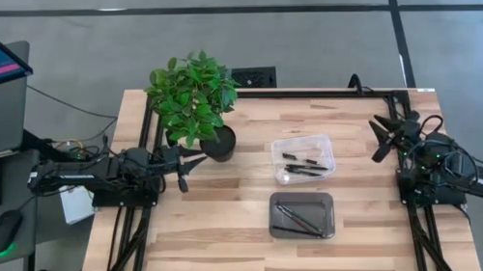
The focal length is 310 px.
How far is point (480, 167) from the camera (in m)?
0.831
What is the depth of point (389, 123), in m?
0.902
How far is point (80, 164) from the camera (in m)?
0.849
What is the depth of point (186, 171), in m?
0.874
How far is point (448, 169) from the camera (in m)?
0.796
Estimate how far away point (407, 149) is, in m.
0.849
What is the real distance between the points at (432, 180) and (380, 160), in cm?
17.8
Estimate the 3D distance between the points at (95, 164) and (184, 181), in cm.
25.2
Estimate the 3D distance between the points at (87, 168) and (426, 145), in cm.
90.9
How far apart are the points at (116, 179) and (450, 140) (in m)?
0.874
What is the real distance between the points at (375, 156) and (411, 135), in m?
0.111
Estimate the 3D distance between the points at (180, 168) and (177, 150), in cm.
5.7
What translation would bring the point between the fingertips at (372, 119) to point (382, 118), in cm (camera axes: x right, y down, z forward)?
2.5, -0.2, -1.0
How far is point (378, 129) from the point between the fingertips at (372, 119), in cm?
4.5
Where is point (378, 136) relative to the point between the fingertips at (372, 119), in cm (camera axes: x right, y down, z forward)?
1.2, 5.2, -1.5
